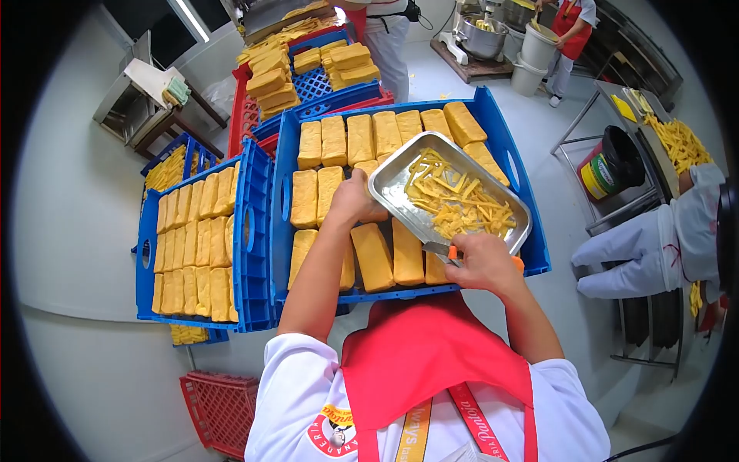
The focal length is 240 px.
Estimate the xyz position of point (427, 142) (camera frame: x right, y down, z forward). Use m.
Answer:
(0.114, -0.207, 0.480)

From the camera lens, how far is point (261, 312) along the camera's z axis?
51.3 centimetres

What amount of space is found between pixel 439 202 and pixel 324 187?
25.3 cm

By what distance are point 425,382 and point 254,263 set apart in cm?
46.4

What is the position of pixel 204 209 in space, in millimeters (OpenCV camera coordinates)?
(-495, -83, 550)

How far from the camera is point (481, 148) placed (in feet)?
1.63

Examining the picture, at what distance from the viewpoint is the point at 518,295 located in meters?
0.30

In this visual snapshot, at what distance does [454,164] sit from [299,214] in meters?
0.35

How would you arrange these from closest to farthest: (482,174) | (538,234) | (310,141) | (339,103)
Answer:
1. (538,234)
2. (482,174)
3. (310,141)
4. (339,103)

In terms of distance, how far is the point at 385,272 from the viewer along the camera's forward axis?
44.9cm

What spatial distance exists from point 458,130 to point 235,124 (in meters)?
0.94

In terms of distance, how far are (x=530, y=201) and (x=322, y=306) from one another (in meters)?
0.43

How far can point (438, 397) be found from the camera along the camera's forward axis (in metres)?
0.21

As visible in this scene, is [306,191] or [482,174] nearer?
[482,174]

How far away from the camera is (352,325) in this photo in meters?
1.29

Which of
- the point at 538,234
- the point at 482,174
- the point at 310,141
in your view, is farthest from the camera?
the point at 310,141

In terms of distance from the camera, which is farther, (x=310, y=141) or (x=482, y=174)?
(x=310, y=141)

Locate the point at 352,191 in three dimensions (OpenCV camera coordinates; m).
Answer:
(-0.041, -0.084, 0.426)

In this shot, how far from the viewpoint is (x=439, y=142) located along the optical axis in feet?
1.54

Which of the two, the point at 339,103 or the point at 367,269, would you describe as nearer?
the point at 367,269

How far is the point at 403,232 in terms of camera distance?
47.4 centimetres

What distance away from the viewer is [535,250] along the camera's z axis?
39.6 centimetres

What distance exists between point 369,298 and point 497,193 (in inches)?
13.60
